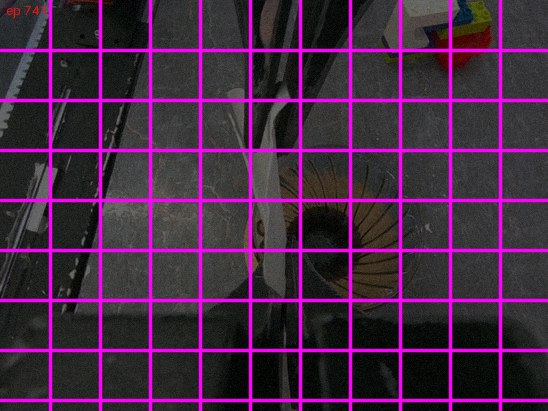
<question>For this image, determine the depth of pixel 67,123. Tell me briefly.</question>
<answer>I'd estimate 41.6 cm.</answer>
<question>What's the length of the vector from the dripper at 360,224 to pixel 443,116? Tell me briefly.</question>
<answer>About 26.0 cm, straight-line.</answer>
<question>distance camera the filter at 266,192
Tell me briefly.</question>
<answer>Close to 11.1 cm.</answer>
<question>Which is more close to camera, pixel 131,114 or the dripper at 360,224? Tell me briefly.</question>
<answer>That's the dripper at 360,224.</answer>
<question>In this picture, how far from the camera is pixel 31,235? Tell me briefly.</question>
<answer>It's 37.6 cm away.</answer>
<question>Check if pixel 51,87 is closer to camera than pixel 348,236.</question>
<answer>No</answer>
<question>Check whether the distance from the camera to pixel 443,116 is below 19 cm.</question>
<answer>No</answer>
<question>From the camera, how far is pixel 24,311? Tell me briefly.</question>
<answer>35.4 cm, roughly.</answer>
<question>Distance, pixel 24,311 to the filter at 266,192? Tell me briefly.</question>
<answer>The distance is about 35.1 cm.</answer>
